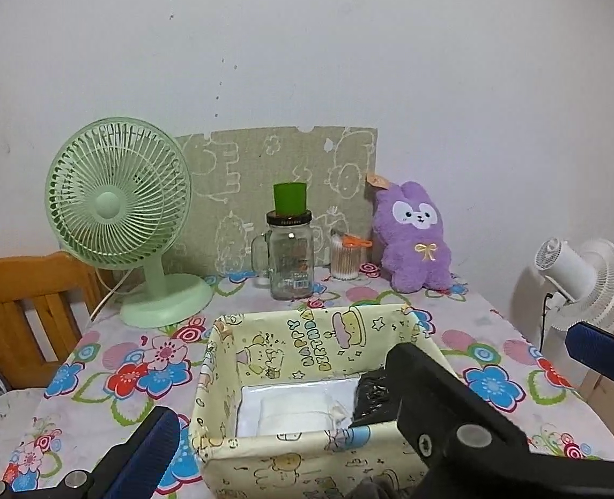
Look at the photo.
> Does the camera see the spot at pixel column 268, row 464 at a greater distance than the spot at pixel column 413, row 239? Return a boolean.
False
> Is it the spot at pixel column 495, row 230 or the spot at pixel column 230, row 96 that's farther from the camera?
The spot at pixel column 495, row 230.
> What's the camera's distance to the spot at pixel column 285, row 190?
50.2 cm.
